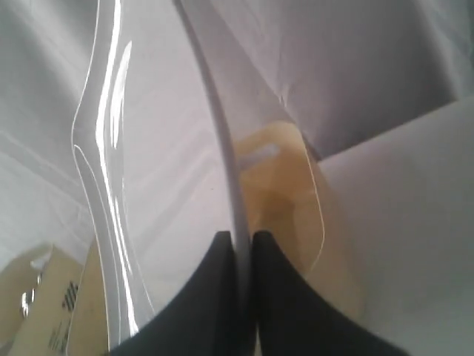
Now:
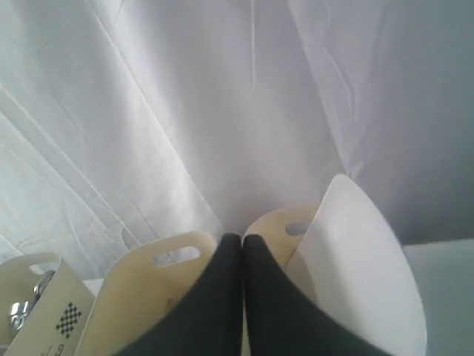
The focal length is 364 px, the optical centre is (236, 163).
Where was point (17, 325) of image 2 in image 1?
[26, 312]
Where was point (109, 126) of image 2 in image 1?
[63, 115]
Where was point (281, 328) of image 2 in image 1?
on the gripper
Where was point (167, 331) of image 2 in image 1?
on the gripper
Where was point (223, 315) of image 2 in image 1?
on the gripper
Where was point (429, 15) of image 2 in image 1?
out of view
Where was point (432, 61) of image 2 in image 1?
out of view
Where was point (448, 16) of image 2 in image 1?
out of view
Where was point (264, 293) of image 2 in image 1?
on the gripper
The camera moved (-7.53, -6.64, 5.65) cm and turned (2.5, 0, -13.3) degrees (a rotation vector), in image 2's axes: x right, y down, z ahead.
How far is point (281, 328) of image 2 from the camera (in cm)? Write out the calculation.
In image 1: it moves with the camera, so can't triangulate
Depth by eye: about 6.8 cm
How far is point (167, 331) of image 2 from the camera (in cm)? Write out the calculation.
In image 1: it moves with the camera, so can't triangulate
Depth by eye: about 6.5 cm
